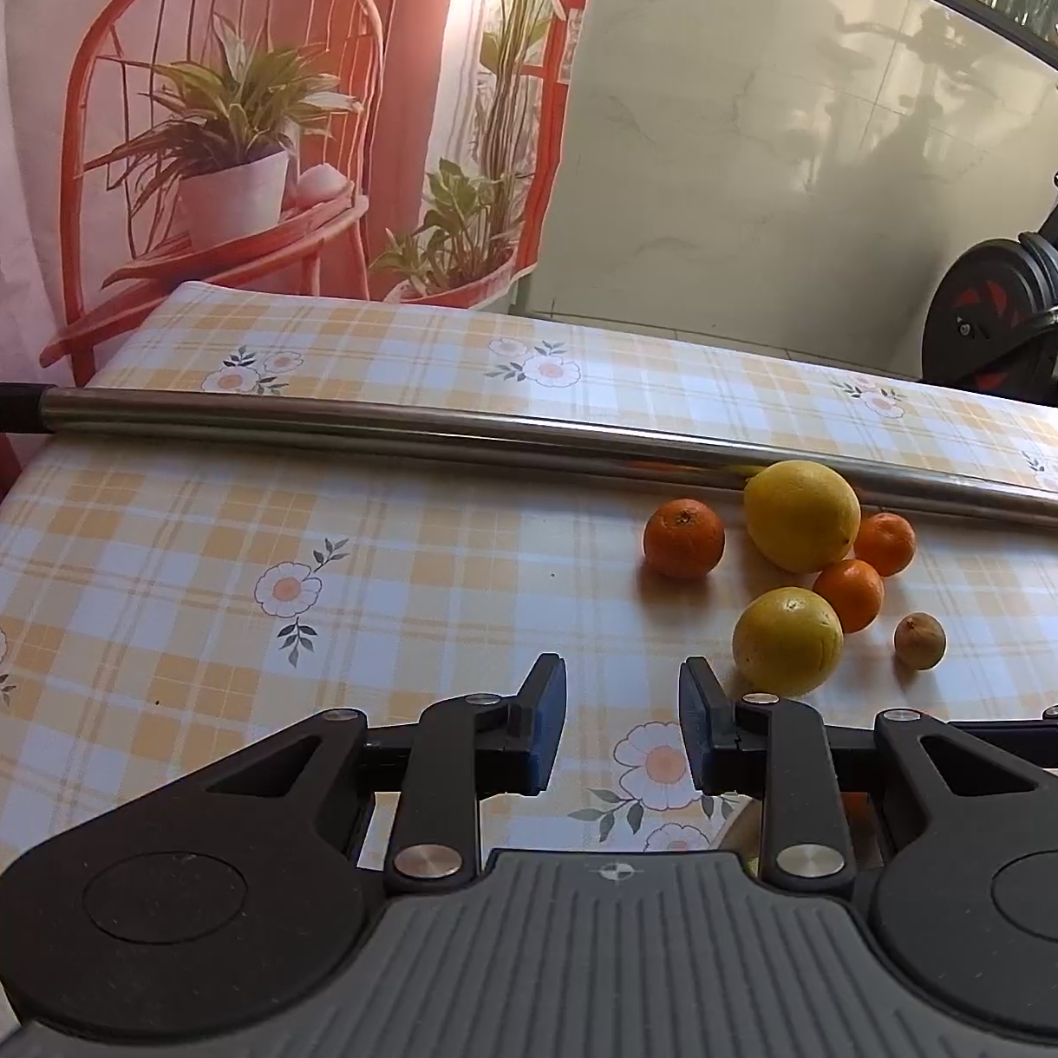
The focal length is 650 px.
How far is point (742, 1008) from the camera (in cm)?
4.1
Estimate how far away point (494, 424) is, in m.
0.330
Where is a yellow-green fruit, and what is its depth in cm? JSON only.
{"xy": [801, 507], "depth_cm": 30.4}
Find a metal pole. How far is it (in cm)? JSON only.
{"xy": [218, 417], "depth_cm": 30.0}
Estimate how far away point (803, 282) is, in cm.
144.5
